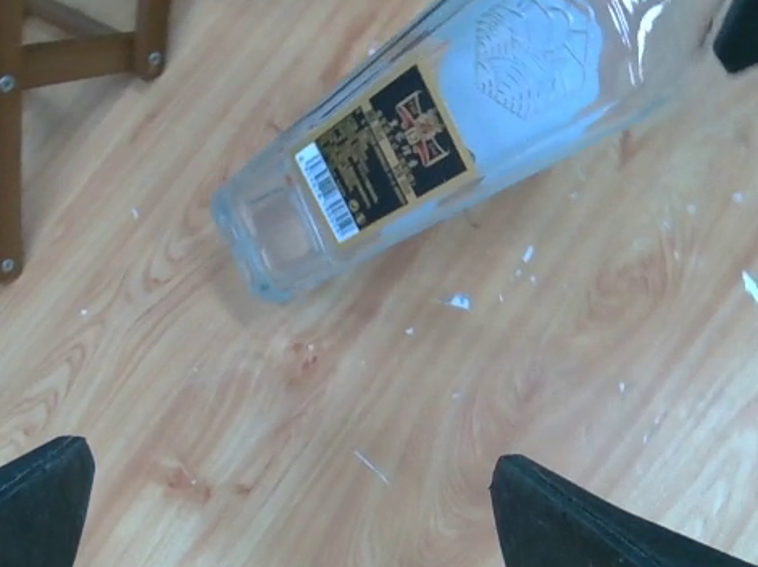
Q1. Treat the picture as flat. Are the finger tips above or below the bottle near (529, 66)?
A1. below

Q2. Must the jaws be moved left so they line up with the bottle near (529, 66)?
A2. no

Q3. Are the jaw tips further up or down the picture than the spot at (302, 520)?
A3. up

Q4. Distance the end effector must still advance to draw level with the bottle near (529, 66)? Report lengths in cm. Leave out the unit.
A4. 13.5

